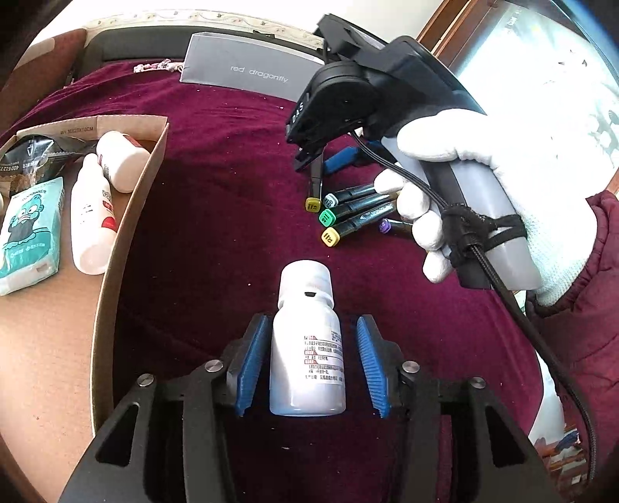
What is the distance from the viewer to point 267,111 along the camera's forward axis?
0.310 metres

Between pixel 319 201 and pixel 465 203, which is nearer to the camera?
pixel 465 203

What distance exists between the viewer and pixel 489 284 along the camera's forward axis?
0.082m

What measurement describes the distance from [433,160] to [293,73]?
1.259ft

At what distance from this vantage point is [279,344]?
0.318 feet

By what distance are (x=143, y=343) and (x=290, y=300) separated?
0.255 ft

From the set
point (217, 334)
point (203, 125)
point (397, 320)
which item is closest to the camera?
point (217, 334)

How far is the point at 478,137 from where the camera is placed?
0.074 m

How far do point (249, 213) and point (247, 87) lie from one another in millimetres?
328

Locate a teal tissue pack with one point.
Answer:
[29, 228]

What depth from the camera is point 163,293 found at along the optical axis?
0.358 ft

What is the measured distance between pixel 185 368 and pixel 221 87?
426 millimetres

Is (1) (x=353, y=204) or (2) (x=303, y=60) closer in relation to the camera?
(1) (x=353, y=204)

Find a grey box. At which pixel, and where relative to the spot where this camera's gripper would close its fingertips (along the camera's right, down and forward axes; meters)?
[248, 70], offset (-0.109, -0.367, 0.172)

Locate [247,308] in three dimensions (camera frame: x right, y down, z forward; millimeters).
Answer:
(-35, 26, 127)

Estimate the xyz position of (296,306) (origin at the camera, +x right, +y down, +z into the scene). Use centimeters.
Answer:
(-0.6, 2.0, 10.4)

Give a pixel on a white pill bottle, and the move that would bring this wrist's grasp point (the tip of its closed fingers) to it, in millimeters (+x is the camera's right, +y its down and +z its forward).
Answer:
(308, 348), offset (-1, 1, -39)

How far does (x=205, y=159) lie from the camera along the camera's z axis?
7.29 inches

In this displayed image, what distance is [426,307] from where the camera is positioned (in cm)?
19.3

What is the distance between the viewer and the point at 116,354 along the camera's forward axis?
3.10 inches
